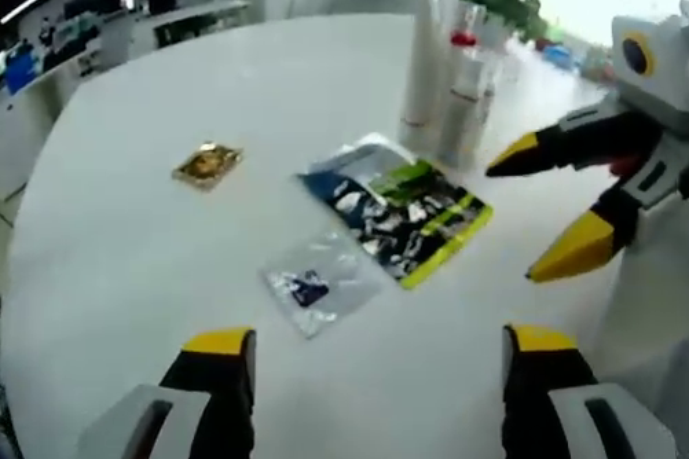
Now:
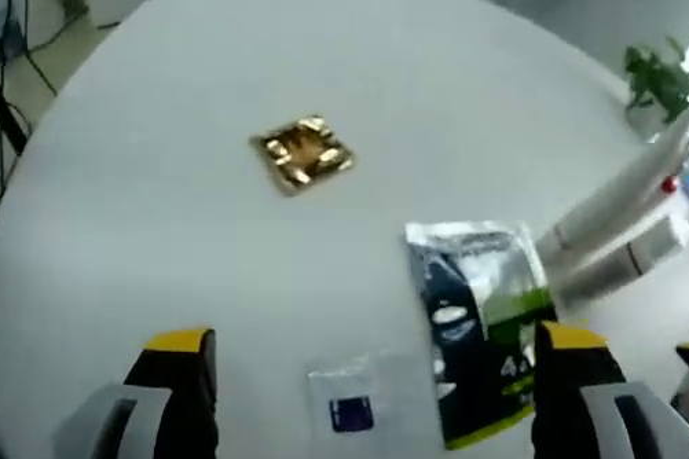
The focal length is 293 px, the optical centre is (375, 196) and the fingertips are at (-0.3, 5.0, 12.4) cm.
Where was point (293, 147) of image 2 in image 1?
[201, 165]
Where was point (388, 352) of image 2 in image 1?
[314, 238]
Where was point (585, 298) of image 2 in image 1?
[455, 149]
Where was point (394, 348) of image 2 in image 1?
[316, 235]
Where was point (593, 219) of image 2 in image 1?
[419, 90]
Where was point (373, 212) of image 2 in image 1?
[268, 174]
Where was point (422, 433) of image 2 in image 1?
[374, 283]
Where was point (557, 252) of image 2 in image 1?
[413, 132]
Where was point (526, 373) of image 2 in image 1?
[437, 213]
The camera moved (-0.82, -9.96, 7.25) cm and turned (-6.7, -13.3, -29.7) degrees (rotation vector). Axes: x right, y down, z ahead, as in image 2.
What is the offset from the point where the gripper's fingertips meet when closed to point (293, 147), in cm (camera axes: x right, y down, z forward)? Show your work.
Match in image 1: (201, 165)
Lens distortion: too large to triangulate
Depth by eye ≈ 22.2 cm
Right of the camera ≈ -6.4 cm
Down from the camera ≈ -3.8 cm
From the fingertips = (right, down, depth) − fingertips = (-6.4, -3.8, 22.2) − (-0.3, 5.0, 12.4) = (-6.1, -8.8, 9.8) cm
Is that point where the fingertips would close? no
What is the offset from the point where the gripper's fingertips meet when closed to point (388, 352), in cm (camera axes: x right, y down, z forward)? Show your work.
Match in image 1: (314, 238)
Lens distortion: too large to triangulate
Depth by eye ≈ 15.6 cm
Right of the camera ≈ 0.8 cm
Down from the camera ≈ 9.3 cm
From the fingertips = (right, down, depth) − fingertips = (0.8, 9.3, 15.6) − (-0.3, 5.0, 12.4) = (1.1, 4.3, 3.2) cm
Is that point where the fingertips would close? no
